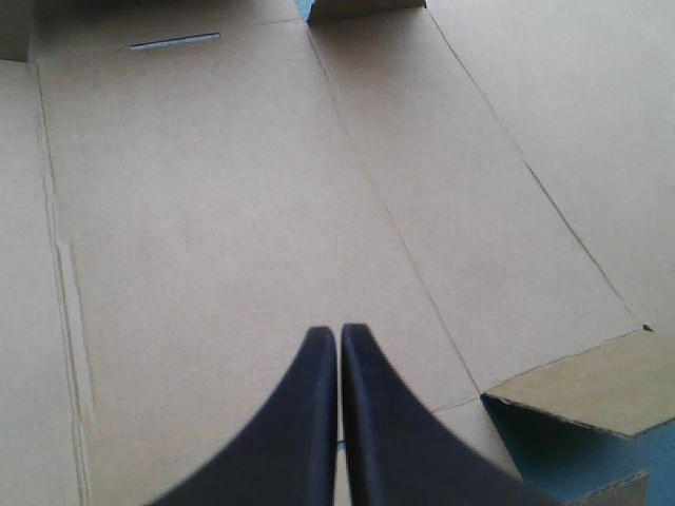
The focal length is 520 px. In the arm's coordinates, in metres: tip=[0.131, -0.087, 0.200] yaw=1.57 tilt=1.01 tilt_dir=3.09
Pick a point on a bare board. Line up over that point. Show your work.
Bare board: at (265, 211)
Where the gripper would land: (317, 484)
Offset right in the picture ≈ -0.031 m
Offset up in the picture ≈ 0.142 m
Picture right, in the arm's axes = (cos(yaw), sin(yaw)) = (cos(1.57), sin(1.57)) = (0.001, 1.000)
Picture up, in the arm's axes = (-sin(yaw), cos(yaw)) = (-1.000, 0.001)
Move = offset right × picture right + offset up × picture up = -0.031 × (0.001, 1.000) + 0.142 × (-1.000, 0.001) = (-0.142, -0.031) m
Target = tip + move = (0.131, -0.087) + (-0.142, -0.031) = (-0.011, -0.118) m
Distance to move = √((-0.142)² + (-0.031)²) = 0.145 m
Lined up before the move (within 0.02 m)? 0.145 ≥ 0.02, so no
